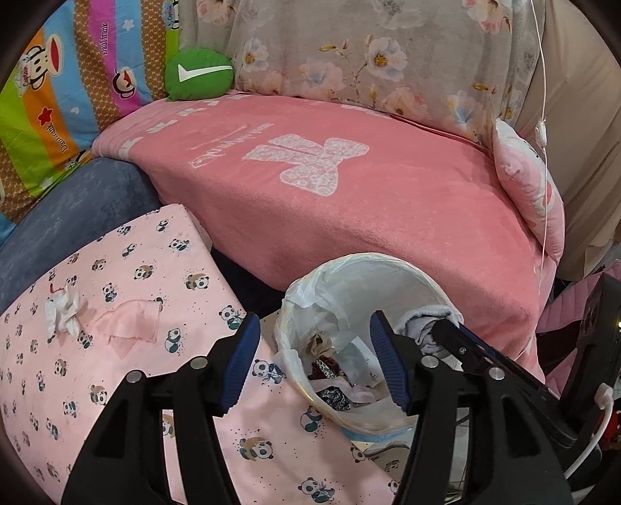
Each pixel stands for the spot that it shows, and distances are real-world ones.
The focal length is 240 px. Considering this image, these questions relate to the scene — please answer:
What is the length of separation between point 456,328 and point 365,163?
0.419 meters

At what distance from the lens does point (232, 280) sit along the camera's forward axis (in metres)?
0.573

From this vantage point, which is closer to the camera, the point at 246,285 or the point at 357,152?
the point at 357,152

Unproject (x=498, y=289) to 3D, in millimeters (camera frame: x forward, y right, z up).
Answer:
(311, 304, -59)

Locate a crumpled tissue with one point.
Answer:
(62, 311)

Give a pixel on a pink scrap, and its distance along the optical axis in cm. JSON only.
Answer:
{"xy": [132, 326], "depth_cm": 23.8}

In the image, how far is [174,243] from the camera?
34.3cm

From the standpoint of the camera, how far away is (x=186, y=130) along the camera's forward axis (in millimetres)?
558

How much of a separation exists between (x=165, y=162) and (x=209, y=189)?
175mm

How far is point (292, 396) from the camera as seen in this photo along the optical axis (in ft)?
0.727

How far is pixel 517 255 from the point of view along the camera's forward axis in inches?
14.19

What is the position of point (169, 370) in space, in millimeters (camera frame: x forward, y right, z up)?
(217, -171, -134)

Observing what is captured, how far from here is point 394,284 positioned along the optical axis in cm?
37.1

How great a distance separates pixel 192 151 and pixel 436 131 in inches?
32.18

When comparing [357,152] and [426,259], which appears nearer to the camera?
[426,259]

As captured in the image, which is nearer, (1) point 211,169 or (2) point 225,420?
(2) point 225,420

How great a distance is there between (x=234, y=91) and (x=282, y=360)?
4.031 feet

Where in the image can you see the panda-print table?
(84, 372)

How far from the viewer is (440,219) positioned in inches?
15.42

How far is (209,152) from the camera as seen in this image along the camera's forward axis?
0.461 m
